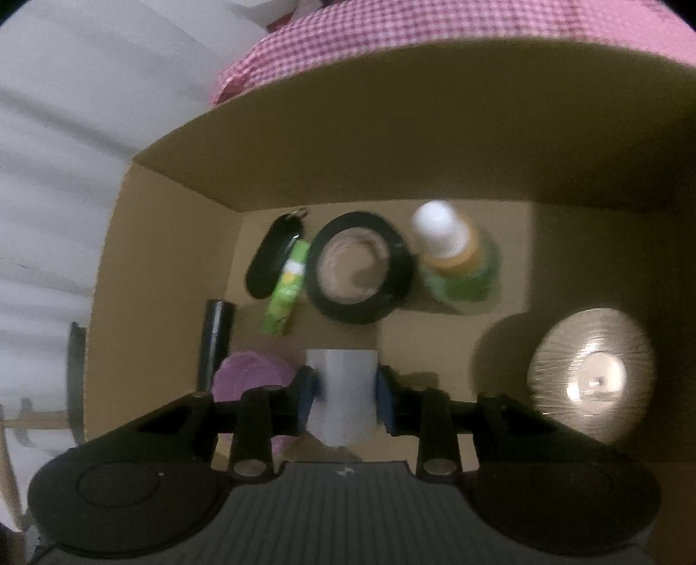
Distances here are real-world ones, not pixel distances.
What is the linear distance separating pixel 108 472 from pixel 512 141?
0.576 ft

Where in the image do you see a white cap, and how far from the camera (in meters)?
(438, 223), 0.098 meters

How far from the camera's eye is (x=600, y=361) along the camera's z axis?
0.102 m

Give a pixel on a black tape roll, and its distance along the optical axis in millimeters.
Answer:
(361, 274), 195 millimeters

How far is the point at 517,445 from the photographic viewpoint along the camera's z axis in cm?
5.9

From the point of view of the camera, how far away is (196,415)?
75mm

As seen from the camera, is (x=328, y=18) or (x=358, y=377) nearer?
(x=358, y=377)

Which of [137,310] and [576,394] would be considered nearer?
[576,394]

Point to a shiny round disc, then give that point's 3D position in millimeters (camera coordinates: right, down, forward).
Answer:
[594,378], at (101, 34, 101)

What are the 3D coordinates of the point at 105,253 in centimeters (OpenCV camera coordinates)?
(-16.1, -2.8, 17.1)

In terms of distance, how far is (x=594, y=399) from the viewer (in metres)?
0.100

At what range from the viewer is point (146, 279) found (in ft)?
0.658

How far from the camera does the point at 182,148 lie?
6.55 inches

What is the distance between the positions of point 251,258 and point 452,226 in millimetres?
193

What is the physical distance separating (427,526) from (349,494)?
0.015m

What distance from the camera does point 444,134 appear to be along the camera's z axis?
128mm

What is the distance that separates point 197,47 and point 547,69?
139.0 centimetres

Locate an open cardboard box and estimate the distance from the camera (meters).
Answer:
(392, 144), 0.144 meters

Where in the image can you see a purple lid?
[250,378]

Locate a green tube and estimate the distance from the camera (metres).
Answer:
[287,291], 0.220 metres

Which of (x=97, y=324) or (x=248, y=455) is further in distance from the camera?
(x=97, y=324)

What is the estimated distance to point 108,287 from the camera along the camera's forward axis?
17.6cm

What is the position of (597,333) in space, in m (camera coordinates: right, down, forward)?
(0.106, 0.016, 0.106)
